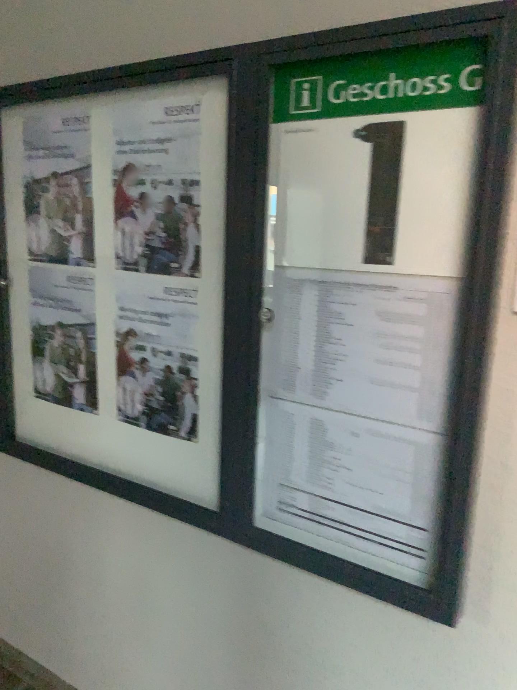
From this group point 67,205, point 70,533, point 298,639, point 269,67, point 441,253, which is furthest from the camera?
point 70,533

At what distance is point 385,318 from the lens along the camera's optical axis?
1166 mm

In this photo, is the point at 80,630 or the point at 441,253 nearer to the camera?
the point at 441,253

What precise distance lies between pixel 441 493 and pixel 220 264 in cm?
70

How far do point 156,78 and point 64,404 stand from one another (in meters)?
0.98

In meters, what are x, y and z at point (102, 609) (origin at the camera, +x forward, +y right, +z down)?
(1.82, -0.49, 0.86)

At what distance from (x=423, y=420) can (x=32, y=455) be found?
1.28m

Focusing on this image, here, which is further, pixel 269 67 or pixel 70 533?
pixel 70 533

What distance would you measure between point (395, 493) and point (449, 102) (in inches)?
30.5

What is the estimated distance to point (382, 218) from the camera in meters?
1.14

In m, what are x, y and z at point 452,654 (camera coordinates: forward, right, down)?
(1.18, 0.40, 0.65)

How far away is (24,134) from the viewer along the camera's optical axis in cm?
171

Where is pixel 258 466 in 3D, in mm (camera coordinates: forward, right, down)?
(1391, 3, 312)

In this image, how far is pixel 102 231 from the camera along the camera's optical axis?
5.18 ft

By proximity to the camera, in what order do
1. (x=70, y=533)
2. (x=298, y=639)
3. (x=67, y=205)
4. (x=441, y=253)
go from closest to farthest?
(x=441, y=253)
(x=298, y=639)
(x=67, y=205)
(x=70, y=533)

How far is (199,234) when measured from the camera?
4.59 ft

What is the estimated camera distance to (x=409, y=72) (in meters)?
1.07

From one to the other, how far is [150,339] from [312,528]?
0.63 meters

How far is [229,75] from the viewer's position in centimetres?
125

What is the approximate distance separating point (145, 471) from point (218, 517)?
30cm

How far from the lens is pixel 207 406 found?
1.46 m

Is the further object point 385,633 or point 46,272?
point 46,272

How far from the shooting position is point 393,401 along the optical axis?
118cm
